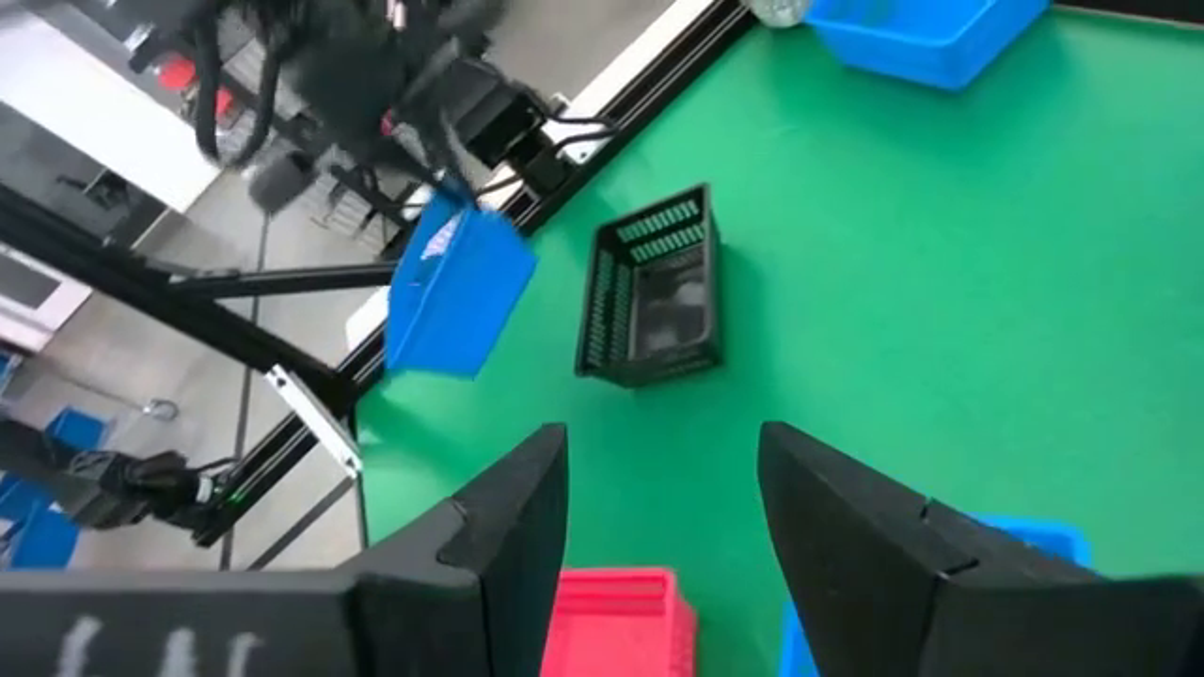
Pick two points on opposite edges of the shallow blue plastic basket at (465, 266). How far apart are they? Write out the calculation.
Physical size ≈ 11.2 cm
Edge pixels: (418, 370), (492, 211)
Apparent size = √((492 − 418)² + (370 − 211)²) = 175 px
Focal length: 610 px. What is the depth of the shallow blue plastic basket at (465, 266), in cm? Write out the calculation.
Distance from the camera = focal length × physical size ÷ apparent size = 610 × 11.2 ÷ 175 = 39.0 cm
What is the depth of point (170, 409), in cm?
358.3
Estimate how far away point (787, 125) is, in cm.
54.5
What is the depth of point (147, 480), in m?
0.693
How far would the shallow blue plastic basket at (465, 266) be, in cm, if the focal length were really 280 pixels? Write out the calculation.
Distance from the camera = focal length × physical size ÷ apparent size = 280 × 11.2 ÷ 175 = 17.9 cm
